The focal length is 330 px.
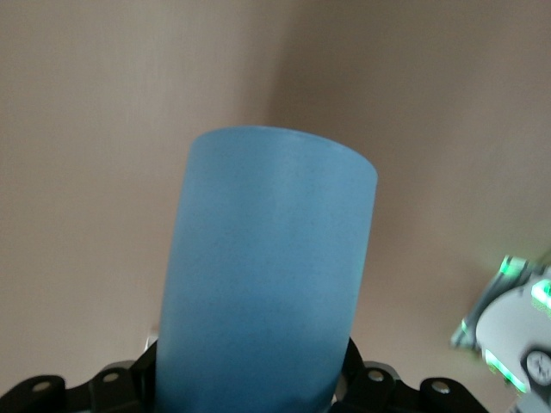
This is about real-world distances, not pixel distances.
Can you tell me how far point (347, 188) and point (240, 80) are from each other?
0.938 feet

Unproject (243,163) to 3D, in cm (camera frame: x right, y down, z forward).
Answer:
(-1.1, -1.4, 10.3)

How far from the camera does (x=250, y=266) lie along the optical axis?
100mm

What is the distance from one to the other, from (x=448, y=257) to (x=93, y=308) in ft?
1.691

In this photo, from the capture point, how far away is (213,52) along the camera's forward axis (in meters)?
0.342

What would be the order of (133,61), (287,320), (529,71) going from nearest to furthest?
(287,320), (133,61), (529,71)

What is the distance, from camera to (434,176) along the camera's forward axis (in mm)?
436

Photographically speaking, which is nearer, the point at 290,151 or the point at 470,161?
the point at 290,151

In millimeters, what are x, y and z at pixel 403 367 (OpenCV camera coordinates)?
(222, 280, 588)

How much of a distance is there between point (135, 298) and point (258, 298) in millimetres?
413

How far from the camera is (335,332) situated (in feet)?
0.367

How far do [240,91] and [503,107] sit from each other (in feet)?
1.060

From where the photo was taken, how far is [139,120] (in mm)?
359

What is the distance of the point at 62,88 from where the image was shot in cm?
33.5

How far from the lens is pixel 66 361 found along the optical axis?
0.485m

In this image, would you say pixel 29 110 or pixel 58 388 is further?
pixel 29 110

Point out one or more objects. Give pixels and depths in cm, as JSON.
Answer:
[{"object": "cup", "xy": [268, 275], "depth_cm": 10.0}]

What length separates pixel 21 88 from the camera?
330 millimetres
